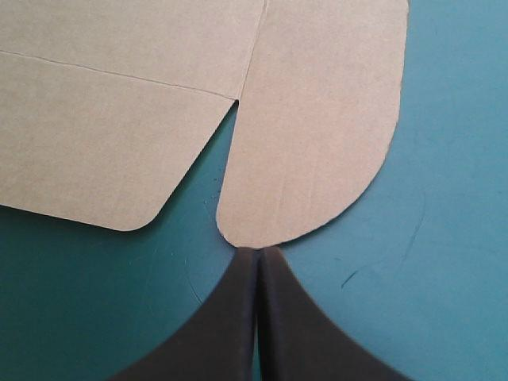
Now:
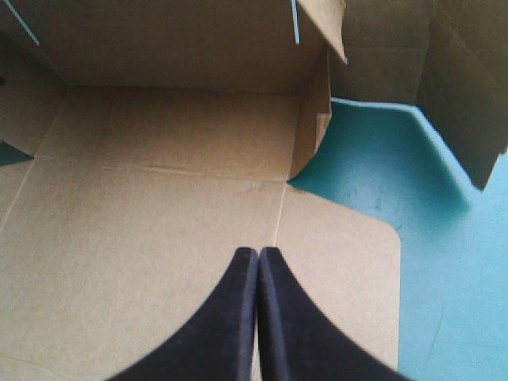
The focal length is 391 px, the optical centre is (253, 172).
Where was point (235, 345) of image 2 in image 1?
on the gripper
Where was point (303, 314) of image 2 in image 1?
on the gripper
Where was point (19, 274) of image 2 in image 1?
out of view
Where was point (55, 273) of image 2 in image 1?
out of view
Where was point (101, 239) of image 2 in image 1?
out of view
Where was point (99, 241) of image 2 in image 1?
out of view
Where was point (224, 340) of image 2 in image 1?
on the gripper
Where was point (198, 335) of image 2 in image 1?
on the gripper
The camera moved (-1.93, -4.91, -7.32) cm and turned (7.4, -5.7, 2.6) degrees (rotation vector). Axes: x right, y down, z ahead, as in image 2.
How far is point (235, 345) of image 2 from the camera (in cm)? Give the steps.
Same point in image 1: it moves with the camera, so can't triangulate
Estimated depth: about 6.9 cm
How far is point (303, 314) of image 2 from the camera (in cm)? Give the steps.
Same point in image 1: it moves with the camera, so can't triangulate
Estimated depth: about 8.2 cm
